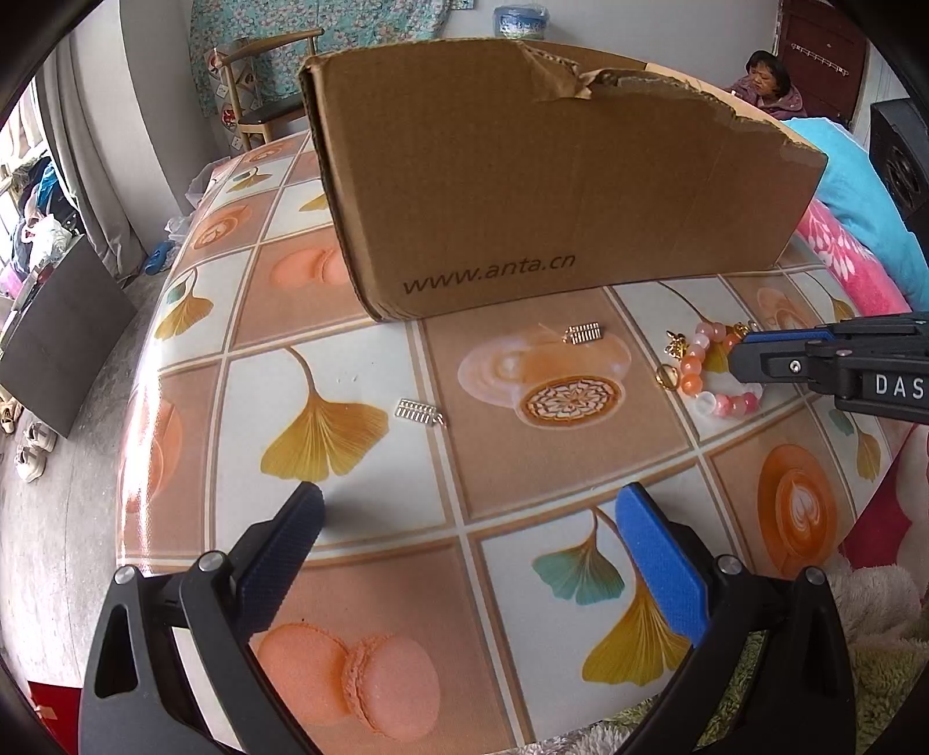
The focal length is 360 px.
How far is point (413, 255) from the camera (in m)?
0.124
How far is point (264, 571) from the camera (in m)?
0.067
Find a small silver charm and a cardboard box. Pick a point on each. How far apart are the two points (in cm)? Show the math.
Small silver charm: pixel (407, 410), depth ≈ 13.1 cm
Cardboard box: pixel (485, 171), depth ≈ 10.0 cm
Difference across the image ≈ 8.3 cm
Depth difference = 13.1 − 10.0 = 3.1 cm
Distance = √(difference across the image² + depth difference²) = √(8.3² + 3.1²) = 8.9 cm
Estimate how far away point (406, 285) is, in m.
0.136
